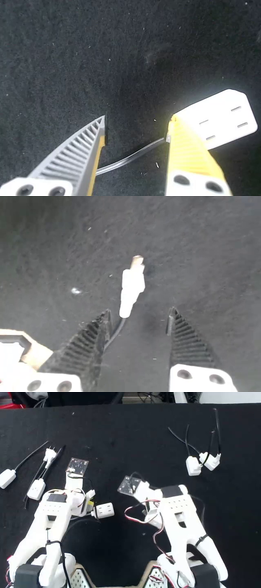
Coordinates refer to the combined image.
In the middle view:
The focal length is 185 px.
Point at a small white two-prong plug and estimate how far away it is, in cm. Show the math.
Pixel: (131, 288)
Endpoints: (122, 286), (145, 288)
Span in pixels = √((145 − 122)² + (288 − 286)²) = 23 px
True span ≈ 1.9 cm
Distance from the camera = focal length × true span / span in pixels = 185 × 1.9 / 23 = 15.3 cm
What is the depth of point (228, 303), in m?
0.16
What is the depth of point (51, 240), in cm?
13.3
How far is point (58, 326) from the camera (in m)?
0.16
